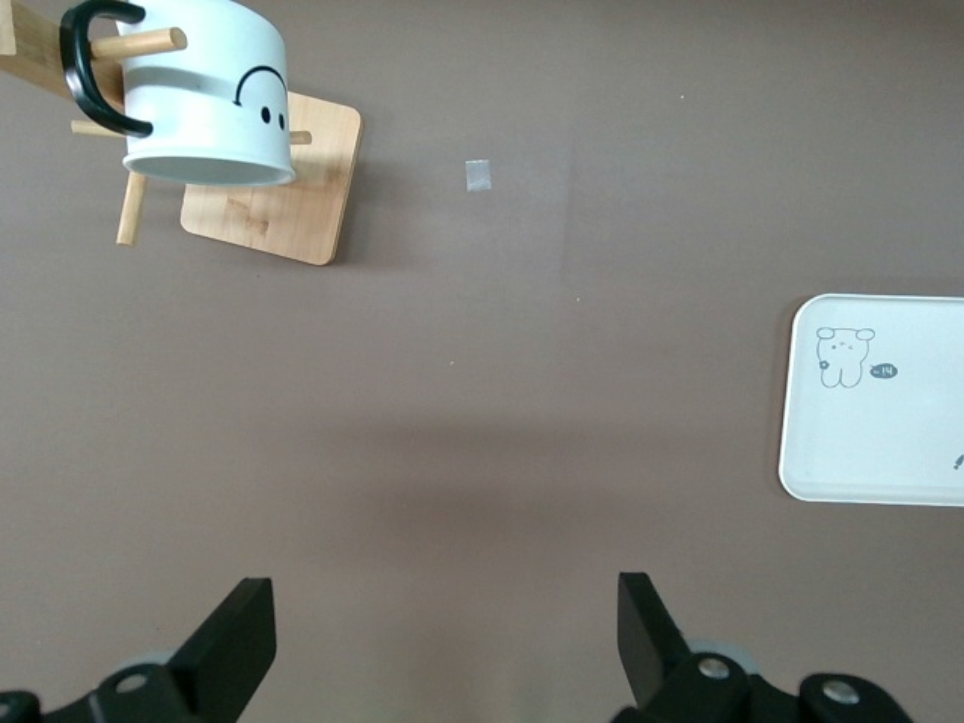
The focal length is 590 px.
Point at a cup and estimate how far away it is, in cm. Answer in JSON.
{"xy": [205, 121], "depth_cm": 31.2}
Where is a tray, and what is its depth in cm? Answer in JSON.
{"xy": [875, 384], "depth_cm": 60.5}
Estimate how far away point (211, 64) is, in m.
0.310
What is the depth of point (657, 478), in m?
0.626
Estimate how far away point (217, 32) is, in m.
0.310
